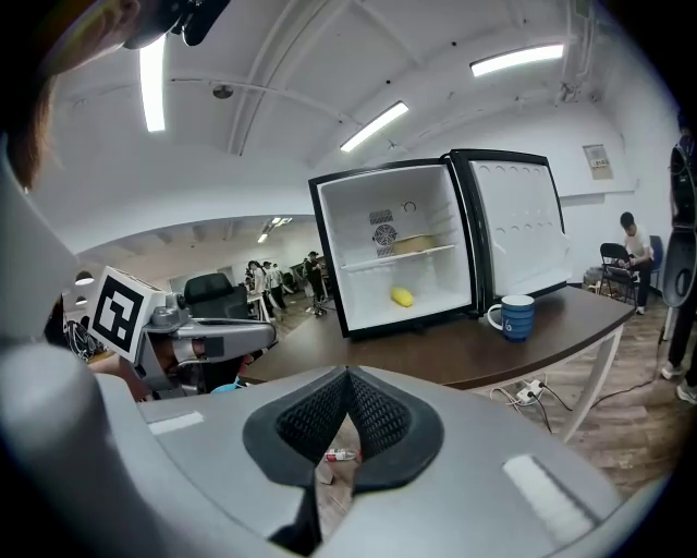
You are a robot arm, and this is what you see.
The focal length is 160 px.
What distance separates the spot at pixel (352, 204) from the camera?
(1) 0.36 meters (2) 0.59 meters (3) 0.97 meters
(2)

Guess how far the spot at pixel (332, 261) is from the lens.
(1) 0.45 meters (2) 0.86 meters
(1)

At what distance from the camera does the spot at pixel (270, 169) appear?
(1) 1.41 meters (2) 0.34 meters (3) 0.70 meters (4) 2.85 meters
(4)

Which one is deeper in the image, the spot at pixel (373, 230) or the spot at pixel (243, 360)?
(1) the spot at pixel (373, 230) (2) the spot at pixel (243, 360)
(1)

What's the straight distance from the spot at pixel (270, 169) over to the spot at pixel (332, 261)?
(1) 7.93 meters (2) 3.64 meters (3) 1.67 meters
(2)

How far from the camera would you say the spot at pixel (243, 167) is?
(1) 0.81 meters (2) 0.46 meters (3) 1.42 meters (4) 2.52 meters
(4)

Need depth of the spot at pixel (220, 215) from the camera.
(1) 2.45 meters (2) 1.21 meters
(1)

need distance the spot at pixel (243, 167) to the spot at pixel (220, 215)
(1) 0.64 meters (2) 0.38 meters (3) 0.23 meters (4) 1.05 meters
(4)

